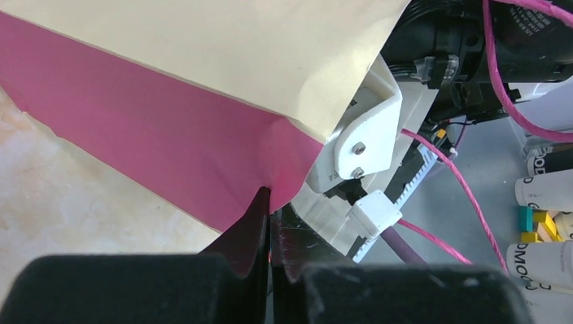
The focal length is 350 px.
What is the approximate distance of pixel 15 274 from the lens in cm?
25.8

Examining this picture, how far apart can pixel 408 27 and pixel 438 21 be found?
0.050 ft

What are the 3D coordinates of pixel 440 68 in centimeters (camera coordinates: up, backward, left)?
(5.1, -19.2, -8.4)

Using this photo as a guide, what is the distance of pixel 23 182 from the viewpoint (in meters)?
0.266

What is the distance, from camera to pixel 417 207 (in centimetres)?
55.3

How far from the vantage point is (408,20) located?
18.3 centimetres

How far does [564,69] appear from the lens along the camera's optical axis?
182mm

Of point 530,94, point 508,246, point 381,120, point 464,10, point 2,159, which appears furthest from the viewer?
point 508,246

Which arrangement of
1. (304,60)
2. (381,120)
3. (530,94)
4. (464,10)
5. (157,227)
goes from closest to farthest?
(304,60)
(381,120)
(464,10)
(157,227)
(530,94)

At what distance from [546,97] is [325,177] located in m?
0.807

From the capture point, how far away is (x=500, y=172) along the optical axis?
0.720 meters

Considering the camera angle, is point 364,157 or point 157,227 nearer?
point 364,157

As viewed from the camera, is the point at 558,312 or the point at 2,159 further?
the point at 558,312

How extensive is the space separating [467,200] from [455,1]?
53.4 centimetres

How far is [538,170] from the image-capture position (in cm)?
74.2

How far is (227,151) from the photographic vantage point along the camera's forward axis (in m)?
0.129

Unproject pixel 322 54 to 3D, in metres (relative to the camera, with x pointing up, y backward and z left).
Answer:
(0.033, -0.107, -0.011)

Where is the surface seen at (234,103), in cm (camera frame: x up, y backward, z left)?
(1.8, -10.5, 1.6)

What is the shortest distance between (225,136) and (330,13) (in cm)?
5.5

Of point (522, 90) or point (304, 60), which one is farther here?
point (522, 90)

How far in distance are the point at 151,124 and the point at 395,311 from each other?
0.139m

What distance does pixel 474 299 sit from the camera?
0.105ft

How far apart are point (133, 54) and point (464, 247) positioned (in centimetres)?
62.8
